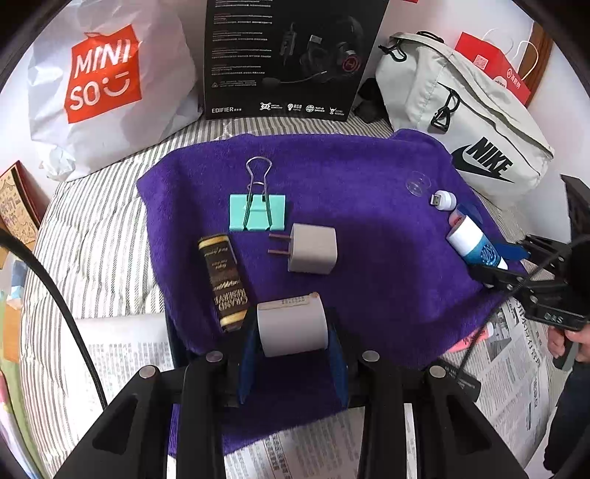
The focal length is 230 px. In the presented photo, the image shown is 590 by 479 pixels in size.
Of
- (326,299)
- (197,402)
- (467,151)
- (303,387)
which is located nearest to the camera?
(197,402)

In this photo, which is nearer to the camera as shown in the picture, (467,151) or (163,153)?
(163,153)

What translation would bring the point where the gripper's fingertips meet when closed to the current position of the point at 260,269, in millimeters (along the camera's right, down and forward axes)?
(-21, -26, 24)

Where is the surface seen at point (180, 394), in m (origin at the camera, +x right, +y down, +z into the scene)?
(-0.039, 0.049, 0.061)

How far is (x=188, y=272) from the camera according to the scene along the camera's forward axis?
5.06 inches

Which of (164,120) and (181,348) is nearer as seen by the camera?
(181,348)

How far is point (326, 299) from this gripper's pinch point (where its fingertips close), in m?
0.031

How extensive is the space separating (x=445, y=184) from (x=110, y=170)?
1.379ft

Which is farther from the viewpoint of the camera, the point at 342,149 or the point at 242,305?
the point at 342,149

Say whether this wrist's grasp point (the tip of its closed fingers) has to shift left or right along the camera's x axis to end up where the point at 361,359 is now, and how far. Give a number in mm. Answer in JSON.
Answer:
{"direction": "right", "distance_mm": 26}

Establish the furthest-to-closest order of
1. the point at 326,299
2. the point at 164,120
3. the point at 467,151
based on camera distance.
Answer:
1. the point at 467,151
2. the point at 164,120
3. the point at 326,299

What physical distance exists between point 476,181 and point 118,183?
0.494 metres

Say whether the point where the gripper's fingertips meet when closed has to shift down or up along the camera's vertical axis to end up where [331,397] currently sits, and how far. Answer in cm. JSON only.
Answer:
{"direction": "down", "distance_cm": 5.2}

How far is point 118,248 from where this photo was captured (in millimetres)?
149

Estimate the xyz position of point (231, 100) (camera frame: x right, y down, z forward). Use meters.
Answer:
(-0.077, -0.200, 0.233)

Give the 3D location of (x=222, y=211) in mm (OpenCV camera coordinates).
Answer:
(-56, -36, 173)

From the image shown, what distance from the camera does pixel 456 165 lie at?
257mm

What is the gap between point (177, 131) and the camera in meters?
0.234

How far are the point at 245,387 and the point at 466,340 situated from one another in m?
0.181

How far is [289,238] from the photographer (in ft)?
0.550

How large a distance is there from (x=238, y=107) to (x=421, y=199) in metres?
0.256

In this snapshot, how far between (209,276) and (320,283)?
7.5 centimetres

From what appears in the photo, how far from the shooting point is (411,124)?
0.831 ft

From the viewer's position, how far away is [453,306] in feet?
0.532

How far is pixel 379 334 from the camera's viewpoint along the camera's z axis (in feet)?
0.468

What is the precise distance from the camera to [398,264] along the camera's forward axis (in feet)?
0.572

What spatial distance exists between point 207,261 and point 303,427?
0.124 meters
